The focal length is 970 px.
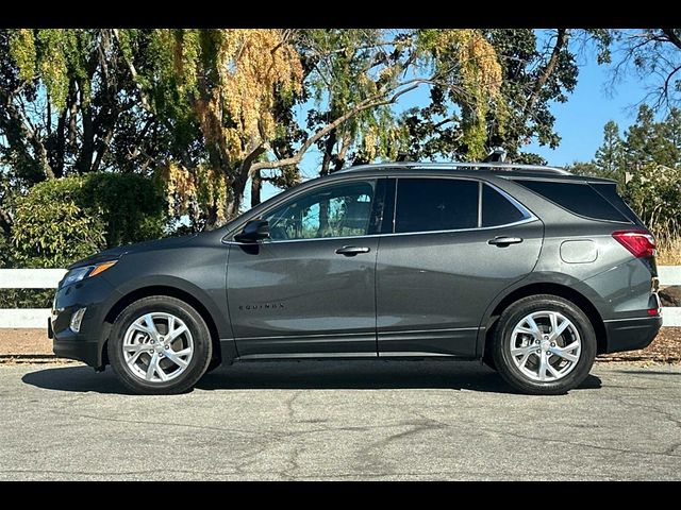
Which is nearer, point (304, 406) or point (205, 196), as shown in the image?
point (304, 406)

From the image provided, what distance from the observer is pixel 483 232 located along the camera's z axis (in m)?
8.05

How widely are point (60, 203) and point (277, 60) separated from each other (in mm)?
4056

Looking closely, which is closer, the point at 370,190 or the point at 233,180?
the point at 370,190

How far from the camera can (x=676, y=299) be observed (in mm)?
13359

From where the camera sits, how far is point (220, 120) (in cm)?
1539

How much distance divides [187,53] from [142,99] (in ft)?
18.1

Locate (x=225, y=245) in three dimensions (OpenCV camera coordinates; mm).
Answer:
(-971, -76, 8141)

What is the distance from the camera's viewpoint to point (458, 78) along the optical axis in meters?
18.1

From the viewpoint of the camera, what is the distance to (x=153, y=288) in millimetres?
8141

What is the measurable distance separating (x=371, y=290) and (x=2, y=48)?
51.6 feet

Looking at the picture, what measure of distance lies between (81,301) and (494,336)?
137 inches

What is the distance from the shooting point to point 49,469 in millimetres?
5578

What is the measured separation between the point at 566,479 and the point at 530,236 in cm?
306

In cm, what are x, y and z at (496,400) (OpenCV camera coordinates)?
(125, 117, 778)

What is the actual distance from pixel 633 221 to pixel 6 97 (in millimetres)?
16390

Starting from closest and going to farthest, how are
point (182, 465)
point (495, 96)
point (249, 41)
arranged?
1. point (182, 465)
2. point (249, 41)
3. point (495, 96)

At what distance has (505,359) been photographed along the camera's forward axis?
311 inches

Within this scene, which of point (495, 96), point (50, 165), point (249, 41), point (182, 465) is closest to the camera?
point (182, 465)

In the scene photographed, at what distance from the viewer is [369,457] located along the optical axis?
19.1 feet

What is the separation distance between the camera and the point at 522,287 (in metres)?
7.97

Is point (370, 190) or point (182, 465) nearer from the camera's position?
point (182, 465)

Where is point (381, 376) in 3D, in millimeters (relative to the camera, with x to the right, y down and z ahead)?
(388, 1153, 9164)
